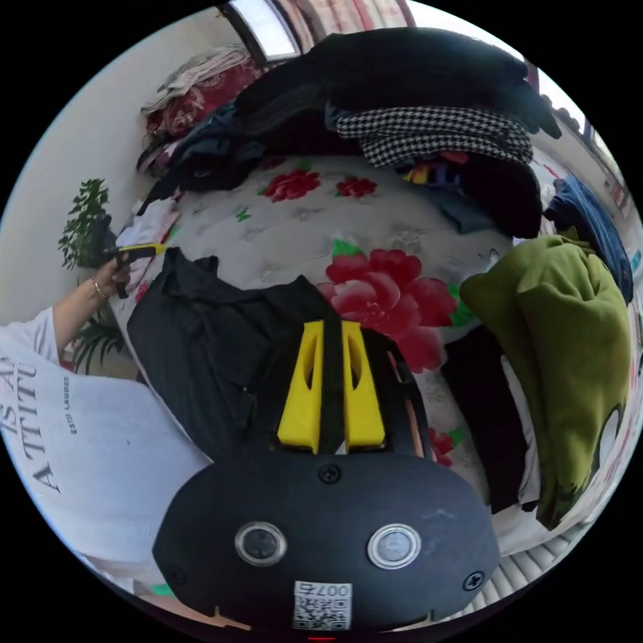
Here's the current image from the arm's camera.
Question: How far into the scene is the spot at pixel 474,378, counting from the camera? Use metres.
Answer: 0.178 metres

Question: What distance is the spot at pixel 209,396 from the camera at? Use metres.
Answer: 0.281 metres

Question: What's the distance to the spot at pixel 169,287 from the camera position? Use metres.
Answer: 0.376 metres

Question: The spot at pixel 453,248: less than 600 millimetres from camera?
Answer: yes

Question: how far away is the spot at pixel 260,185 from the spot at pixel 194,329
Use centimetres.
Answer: 42.0 centimetres

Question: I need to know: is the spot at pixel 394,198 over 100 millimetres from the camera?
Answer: yes

